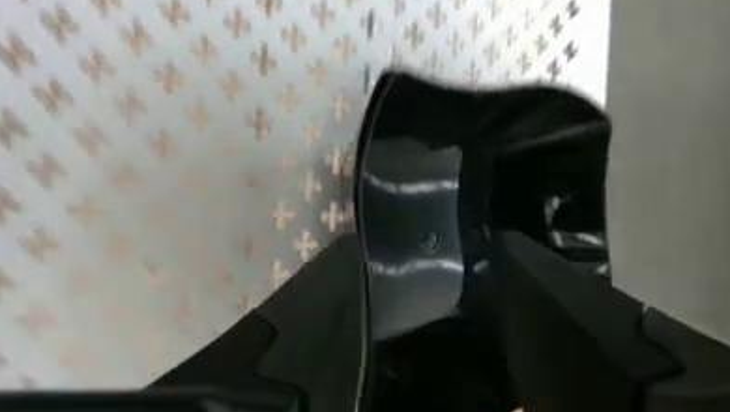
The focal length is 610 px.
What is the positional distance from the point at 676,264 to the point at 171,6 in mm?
2119

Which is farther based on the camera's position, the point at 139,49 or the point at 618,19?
the point at 618,19

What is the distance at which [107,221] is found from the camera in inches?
5.56

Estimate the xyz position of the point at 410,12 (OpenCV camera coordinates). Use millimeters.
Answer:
(14, -59, 183)

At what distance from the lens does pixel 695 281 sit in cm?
203.3

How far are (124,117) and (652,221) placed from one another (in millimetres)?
1987

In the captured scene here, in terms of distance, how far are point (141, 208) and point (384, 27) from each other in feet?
0.28

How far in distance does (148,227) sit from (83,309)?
0.074ft

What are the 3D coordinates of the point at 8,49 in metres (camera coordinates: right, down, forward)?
(-0.075, -0.033, 0.128)

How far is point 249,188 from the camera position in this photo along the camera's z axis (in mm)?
159

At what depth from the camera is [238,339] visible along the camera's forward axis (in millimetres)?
69

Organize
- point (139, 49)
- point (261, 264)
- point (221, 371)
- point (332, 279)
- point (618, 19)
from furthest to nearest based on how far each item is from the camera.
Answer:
point (618, 19) > point (261, 264) > point (139, 49) > point (332, 279) > point (221, 371)

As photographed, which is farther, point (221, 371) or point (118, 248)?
point (118, 248)

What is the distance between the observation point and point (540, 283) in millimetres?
84

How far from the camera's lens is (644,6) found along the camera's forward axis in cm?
181.6

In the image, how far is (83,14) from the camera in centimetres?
13.5

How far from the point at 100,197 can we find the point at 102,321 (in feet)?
0.09

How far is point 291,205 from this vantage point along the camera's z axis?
0.17 metres

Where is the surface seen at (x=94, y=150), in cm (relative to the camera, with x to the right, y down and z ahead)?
(-6.1, -1.3, 13.9)

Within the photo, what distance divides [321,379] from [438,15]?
0.482ft

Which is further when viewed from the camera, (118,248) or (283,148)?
(283,148)

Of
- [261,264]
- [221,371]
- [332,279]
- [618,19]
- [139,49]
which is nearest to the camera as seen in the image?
[221,371]

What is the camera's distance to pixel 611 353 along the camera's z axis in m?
0.07
